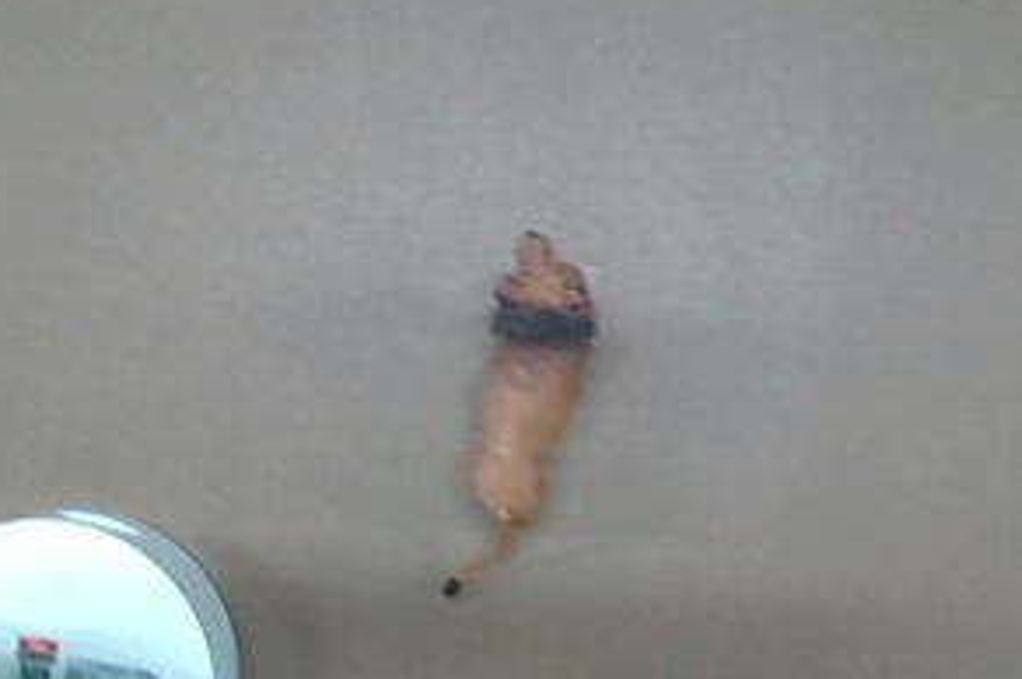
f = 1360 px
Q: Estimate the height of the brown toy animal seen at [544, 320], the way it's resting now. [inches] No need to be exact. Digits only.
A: 2
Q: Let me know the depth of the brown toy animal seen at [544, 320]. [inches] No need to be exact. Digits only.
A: 17
